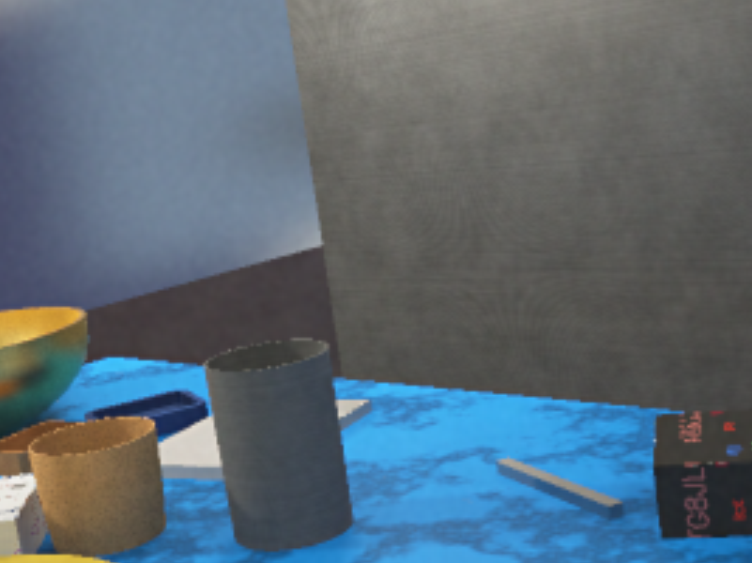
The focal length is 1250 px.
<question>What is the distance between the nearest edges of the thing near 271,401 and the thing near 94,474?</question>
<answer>1.8 in</answer>
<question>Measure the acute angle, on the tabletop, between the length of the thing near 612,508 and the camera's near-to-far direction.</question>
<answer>26 degrees</answer>
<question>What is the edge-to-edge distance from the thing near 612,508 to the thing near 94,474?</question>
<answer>8.2 in</answer>
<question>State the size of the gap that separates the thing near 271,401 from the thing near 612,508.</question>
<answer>3.9 in</answer>
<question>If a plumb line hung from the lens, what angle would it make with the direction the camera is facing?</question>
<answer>81 degrees</answer>
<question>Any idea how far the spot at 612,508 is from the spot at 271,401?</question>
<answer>7.6 in</answer>
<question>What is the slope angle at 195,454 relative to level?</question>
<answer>2 degrees</answer>
